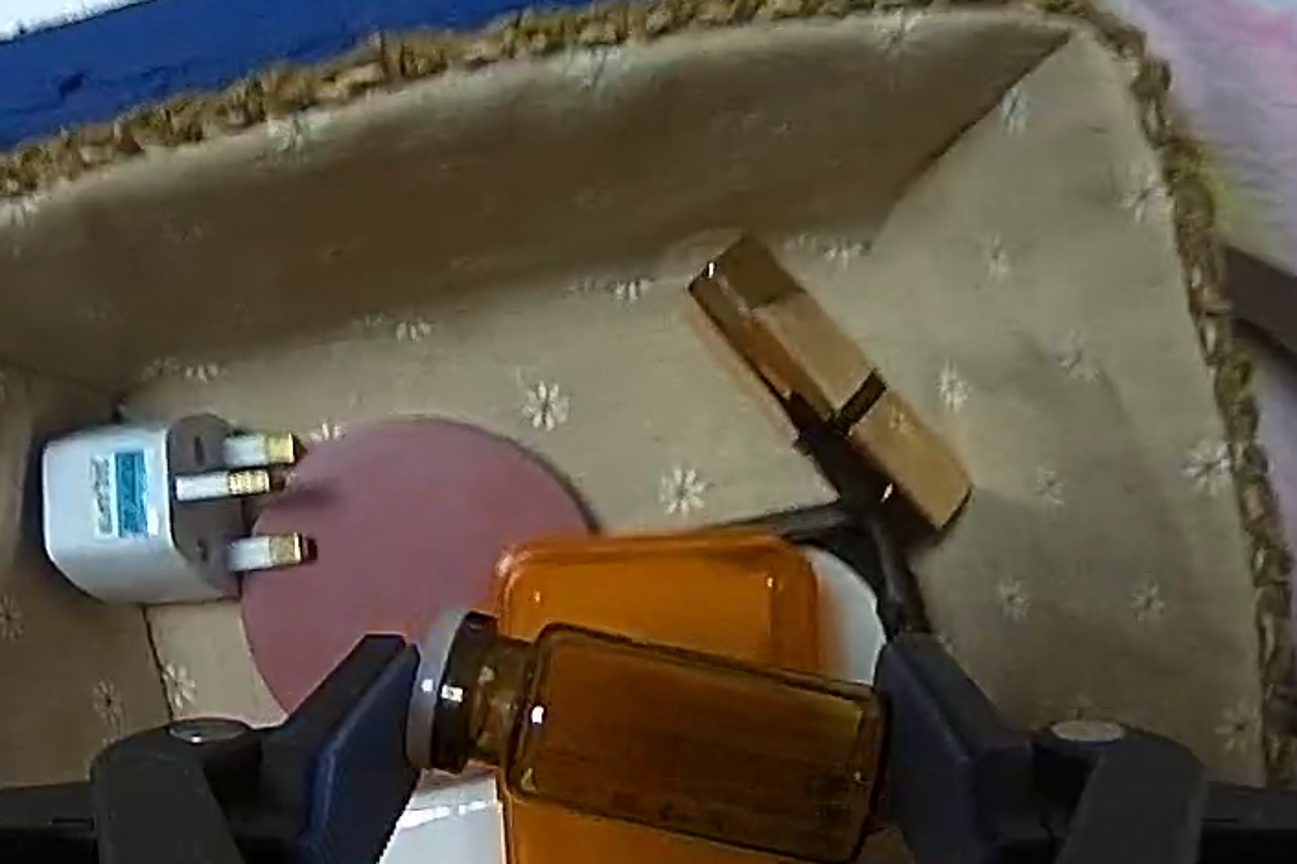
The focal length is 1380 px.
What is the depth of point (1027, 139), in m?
0.232
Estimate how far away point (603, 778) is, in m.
0.138
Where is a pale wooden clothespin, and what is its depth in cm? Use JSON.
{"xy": [828, 400], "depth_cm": 27.7}
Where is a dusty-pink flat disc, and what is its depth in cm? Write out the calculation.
Pixel: (444, 505)
Endpoints: (251, 653), (511, 441)
Size in the image = √((511 − 251)² + (653 − 441)²) = 335 px
Real size ≈ 7.1 cm
Distance from the camera = focal length × real size / size in the image = 1380 × 7.1 / 335 = 29.2 cm
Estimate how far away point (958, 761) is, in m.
0.114
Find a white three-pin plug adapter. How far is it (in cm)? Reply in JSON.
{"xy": [131, 505], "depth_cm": 24.3}
